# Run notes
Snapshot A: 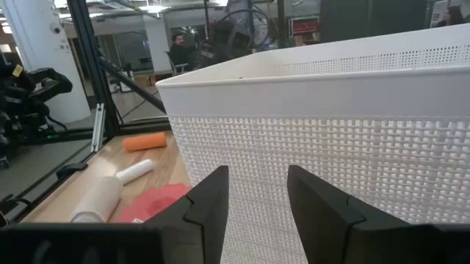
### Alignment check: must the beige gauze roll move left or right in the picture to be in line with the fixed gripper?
Right

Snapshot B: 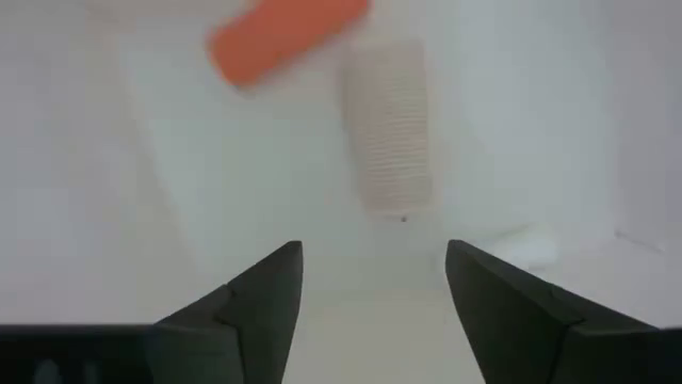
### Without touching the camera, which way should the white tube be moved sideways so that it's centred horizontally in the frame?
Left

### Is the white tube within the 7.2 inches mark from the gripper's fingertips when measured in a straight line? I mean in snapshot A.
No

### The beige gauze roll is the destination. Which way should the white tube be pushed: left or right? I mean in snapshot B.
Left

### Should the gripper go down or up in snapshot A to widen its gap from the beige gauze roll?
Up

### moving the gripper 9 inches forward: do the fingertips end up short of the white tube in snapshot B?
No

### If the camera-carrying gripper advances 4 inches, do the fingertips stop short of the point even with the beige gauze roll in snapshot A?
Yes

